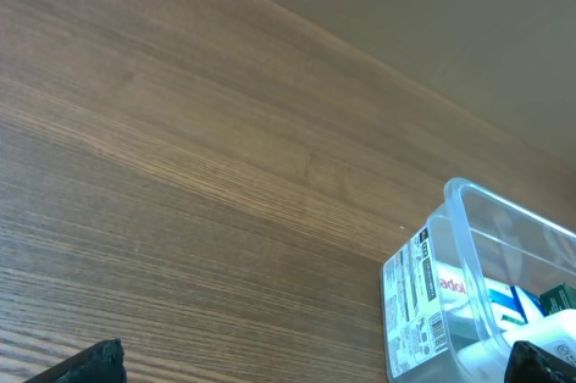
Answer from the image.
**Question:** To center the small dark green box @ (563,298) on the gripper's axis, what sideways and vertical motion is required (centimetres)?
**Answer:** right 20.6 cm, down 13.4 cm

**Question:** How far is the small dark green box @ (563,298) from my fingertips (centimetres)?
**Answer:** 31.7 cm

